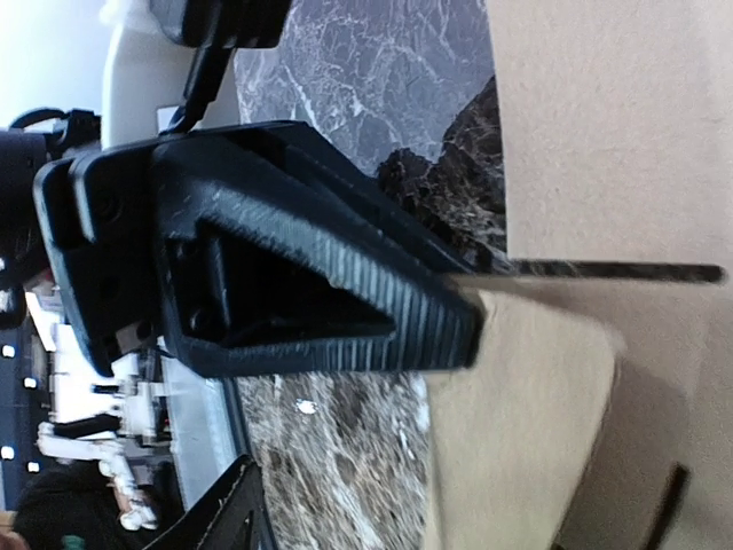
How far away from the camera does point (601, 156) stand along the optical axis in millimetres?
74

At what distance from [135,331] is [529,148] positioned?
0.393 ft

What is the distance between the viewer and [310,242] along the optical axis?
7.8 cm

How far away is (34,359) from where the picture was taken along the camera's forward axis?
8.095 feet

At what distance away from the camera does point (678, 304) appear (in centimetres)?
6.0

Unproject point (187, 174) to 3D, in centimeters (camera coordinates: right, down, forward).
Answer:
(-3.7, -2.2, 7.9)

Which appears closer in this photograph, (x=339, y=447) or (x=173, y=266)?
(x=173, y=266)

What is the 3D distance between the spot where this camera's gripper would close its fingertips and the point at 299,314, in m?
0.05

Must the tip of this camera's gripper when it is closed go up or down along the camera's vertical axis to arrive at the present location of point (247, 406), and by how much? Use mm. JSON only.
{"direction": "down", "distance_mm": 45}

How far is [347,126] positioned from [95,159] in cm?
11.7

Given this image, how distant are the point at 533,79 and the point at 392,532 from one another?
0.16 metres

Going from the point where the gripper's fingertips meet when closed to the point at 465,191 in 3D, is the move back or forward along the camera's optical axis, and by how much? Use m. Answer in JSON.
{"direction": "forward", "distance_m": 0.018}

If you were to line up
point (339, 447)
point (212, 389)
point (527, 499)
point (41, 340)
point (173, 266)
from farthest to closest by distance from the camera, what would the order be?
point (41, 340), point (212, 389), point (339, 447), point (173, 266), point (527, 499)

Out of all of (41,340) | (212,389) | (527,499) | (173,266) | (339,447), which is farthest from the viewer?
(41,340)

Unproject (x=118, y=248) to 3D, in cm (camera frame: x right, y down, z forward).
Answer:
(-6.1, -0.7, 8.8)

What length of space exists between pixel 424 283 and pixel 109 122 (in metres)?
0.10

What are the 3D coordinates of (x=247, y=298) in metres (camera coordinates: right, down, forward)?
(-0.029, 0.006, 0.103)

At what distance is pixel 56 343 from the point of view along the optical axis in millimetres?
2596

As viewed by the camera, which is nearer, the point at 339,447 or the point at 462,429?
the point at 462,429

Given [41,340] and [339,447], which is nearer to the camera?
[339,447]

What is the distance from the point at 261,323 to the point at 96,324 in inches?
1.83

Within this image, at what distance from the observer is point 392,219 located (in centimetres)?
8.8

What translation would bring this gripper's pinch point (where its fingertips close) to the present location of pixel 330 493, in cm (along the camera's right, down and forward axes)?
(-1.3, 5.5, 8.0)

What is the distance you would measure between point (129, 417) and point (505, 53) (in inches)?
43.44

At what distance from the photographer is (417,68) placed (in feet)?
0.42

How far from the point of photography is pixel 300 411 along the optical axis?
20.0cm

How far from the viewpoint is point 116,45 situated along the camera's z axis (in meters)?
0.08
